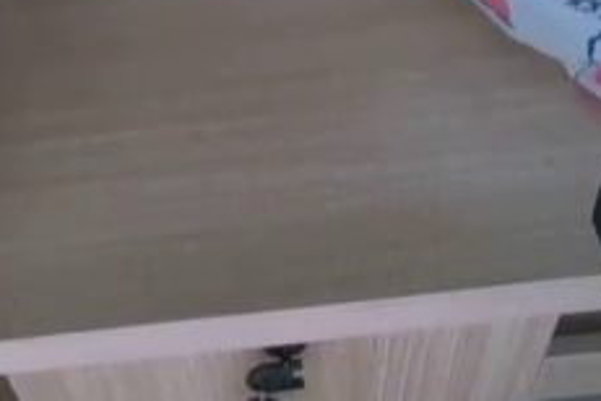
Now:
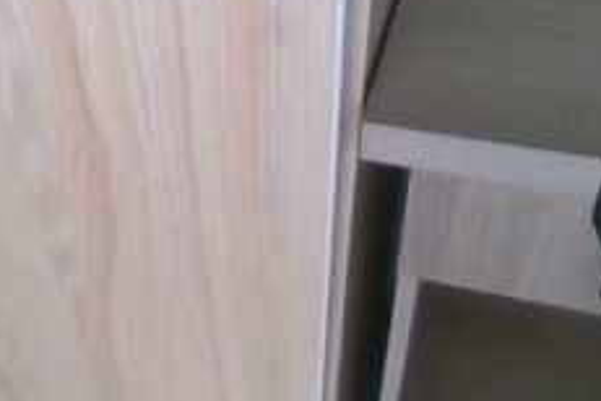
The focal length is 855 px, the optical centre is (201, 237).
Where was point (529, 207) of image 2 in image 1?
[138, 368]
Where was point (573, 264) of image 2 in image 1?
out of view
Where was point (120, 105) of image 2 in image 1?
out of view
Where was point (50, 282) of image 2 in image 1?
out of view
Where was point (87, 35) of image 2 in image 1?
out of view
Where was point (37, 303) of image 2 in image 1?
out of view
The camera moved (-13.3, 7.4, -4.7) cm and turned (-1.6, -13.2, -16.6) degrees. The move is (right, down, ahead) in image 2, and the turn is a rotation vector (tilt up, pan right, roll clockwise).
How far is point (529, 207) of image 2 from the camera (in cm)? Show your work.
In image 1: (138, 368)
Lens distortion: small
Corrected for the turn = (138, 368) rotated by (1.6, 13.2, 16.6) degrees = (302, 349)
Disparity in x = 302 - 529 = -227 px
Pixels from centre = 302 - 201 = 101 px
Depth = (focal length * move right - pixels from centre * move ahead) / disparity = (855 * (-13.3) - 101 * (-4.7)) / (-227) = (-11371.5 - (-474.7)) / (-227) = -10896.8 / (-227) = 48.0 cm
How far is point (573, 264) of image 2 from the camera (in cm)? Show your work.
In image 1: out of view, so can't triangulate
Depth by eye ≈ 50.1 cm
